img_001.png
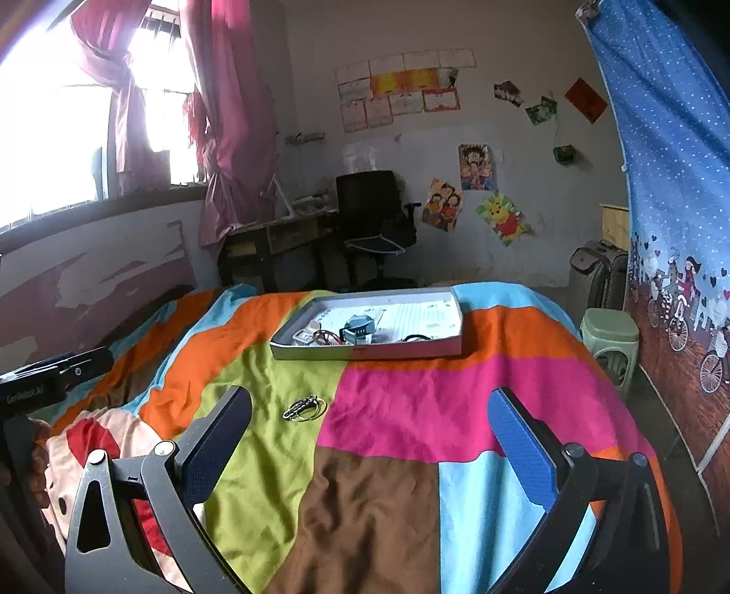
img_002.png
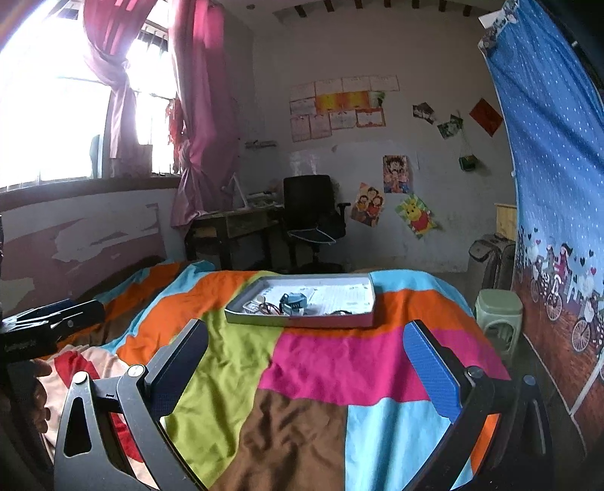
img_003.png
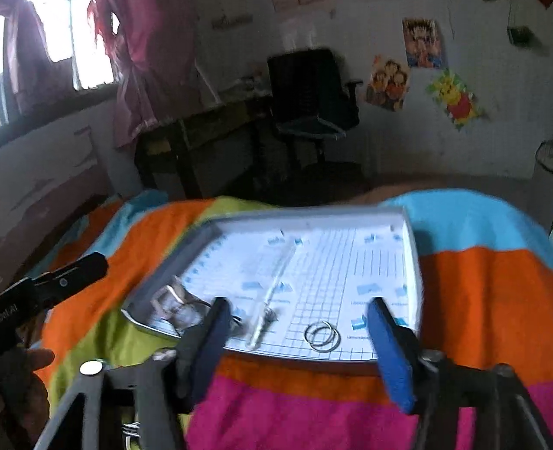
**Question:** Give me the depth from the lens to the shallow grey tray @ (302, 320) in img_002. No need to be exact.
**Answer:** Seen from the camera, the shallow grey tray @ (302, 320) in img_002 lies at a depth of 48 cm.

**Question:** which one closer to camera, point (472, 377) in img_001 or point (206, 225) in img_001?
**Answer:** Of point (206, 225) in img_001 and point (472, 377) in img_001, the one nearer the lens is point (472, 377) in img_001.

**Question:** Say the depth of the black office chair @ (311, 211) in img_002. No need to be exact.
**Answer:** Seen from the camera, the black office chair @ (311, 211) in img_002 lies at a depth of 205 cm.

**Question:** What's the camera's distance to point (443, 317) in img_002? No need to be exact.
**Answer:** Point (443, 317) in img_002 is at a depth of 43 cm.

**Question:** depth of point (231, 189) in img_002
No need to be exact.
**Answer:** The distance between the lens and point (231, 189) in img_002 is 184 cm.

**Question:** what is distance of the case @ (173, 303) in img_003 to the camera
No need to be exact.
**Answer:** The distance between the lens and the case @ (173, 303) in img_003 is 30 cm.

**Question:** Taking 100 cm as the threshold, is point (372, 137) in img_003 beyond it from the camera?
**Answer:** Yes

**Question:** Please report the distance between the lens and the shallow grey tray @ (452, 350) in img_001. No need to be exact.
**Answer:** The shallow grey tray @ (452, 350) in img_001 lies at roughly 43 cm from the camera.

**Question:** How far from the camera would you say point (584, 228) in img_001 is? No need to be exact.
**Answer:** The distance from the camera to point (584, 228) in img_001 is 169 cm.

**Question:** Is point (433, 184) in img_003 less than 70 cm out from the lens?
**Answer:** No

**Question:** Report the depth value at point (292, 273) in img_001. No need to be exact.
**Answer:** Judging by eye, point (292, 273) in img_001 is 215 cm from the camera.

